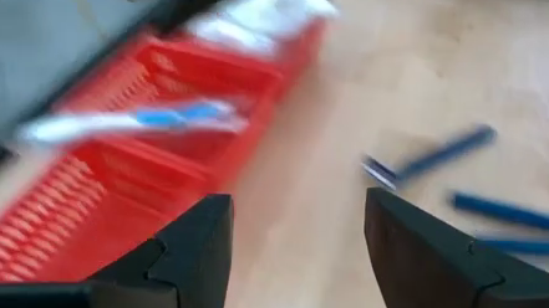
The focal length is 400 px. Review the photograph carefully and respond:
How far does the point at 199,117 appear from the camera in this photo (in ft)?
1.110

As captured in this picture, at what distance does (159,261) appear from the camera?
2.59 inches

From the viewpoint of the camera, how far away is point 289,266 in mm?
281

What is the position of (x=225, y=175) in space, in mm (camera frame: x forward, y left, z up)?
(296, 36, -16)

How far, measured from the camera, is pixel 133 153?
0.284 meters

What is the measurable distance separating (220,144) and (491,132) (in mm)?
229

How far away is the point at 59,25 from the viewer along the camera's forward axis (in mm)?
2190

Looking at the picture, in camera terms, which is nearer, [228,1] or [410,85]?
[228,1]

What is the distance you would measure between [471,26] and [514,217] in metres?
0.248

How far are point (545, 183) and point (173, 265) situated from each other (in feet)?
1.080

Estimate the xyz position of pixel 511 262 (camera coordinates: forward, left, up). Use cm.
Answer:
(6.8, -3.9, -1.8)

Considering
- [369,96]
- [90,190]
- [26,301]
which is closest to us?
[26,301]

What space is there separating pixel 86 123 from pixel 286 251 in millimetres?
175

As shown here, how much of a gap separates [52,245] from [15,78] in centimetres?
199.8

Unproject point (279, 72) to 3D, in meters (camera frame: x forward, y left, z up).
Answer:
(0.334, -0.004, 0.068)

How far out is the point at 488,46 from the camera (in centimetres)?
42.0

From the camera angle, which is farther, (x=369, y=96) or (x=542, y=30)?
(x=542, y=30)

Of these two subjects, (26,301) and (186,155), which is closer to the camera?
(26,301)

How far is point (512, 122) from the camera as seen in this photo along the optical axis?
13.80 inches

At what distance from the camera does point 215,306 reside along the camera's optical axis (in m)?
0.085

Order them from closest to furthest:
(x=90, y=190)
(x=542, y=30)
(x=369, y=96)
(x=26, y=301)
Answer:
(x=26, y=301), (x=90, y=190), (x=369, y=96), (x=542, y=30)

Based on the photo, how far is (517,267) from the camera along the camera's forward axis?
67 mm

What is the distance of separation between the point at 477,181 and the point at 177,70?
0.278 meters
